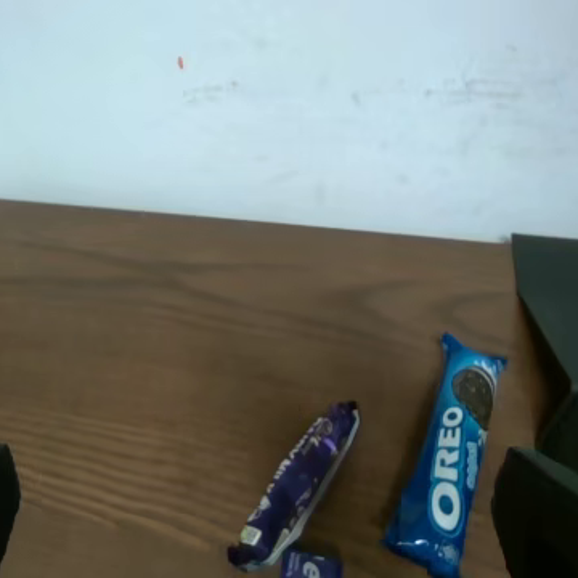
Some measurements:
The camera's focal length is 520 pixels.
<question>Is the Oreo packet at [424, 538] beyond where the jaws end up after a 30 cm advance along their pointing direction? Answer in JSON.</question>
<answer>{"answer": false}</answer>
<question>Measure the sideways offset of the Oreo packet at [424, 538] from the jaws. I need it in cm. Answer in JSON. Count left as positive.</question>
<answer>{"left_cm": -11.1}</answer>
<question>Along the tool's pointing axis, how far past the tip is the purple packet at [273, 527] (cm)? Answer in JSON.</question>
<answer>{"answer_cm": 17.4}</answer>
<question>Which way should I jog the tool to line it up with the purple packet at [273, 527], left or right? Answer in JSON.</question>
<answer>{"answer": "right"}</answer>
